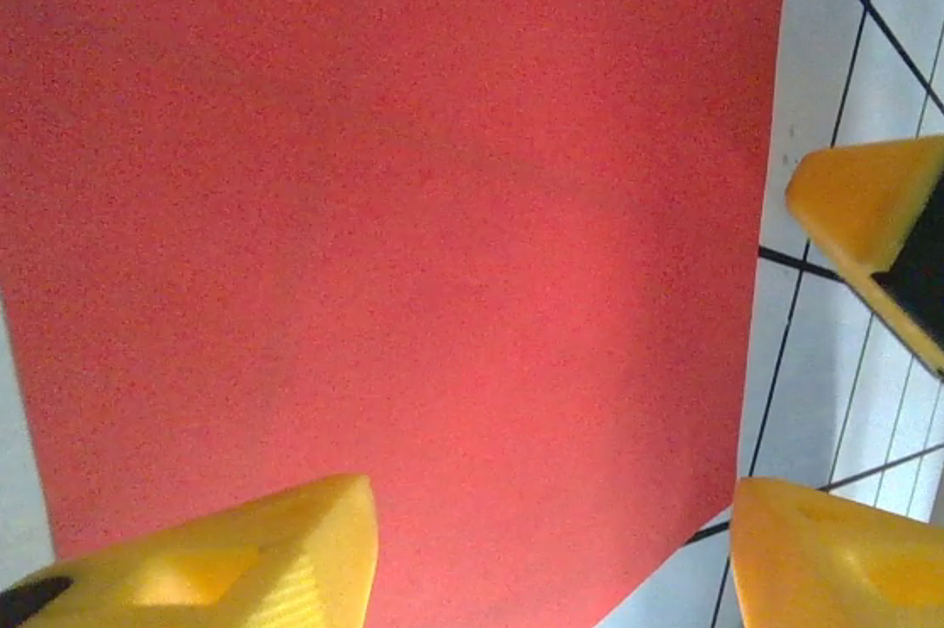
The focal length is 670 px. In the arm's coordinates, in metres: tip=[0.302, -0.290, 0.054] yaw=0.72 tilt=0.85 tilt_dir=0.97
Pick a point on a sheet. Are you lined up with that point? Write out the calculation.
Sheet: pixel (391, 224)
Going straight down, the gripper lands at: (372, 408)
Gap right in the picture ≈ 0.006 m
Gap up in the picture ≈ 0.033 m
Picture right, in the arm's axes = (cos(yaw), sin(yaw)) = (cos(0.72), sin(0.72)) = (0.752, 0.659)
Picture up, in the arm's axes = (-sin(yaw), cos(yaw)) = (-0.659, 0.752)
Move = gap right × picture right + gap up × picture up = 0.006 × (0.752, 0.659) + 0.033 × (-0.659, 0.752) = (-0.017, 0.029) m
Target = tip + move = (0.302, -0.290) + (-0.017, 0.029) = (0.285, -0.261) m
Length of the move = √((-0.017)² + 0.029²) = 0.034 m
Lined up (within 0.02 m)? 0.034 ≥ 0.02, so no
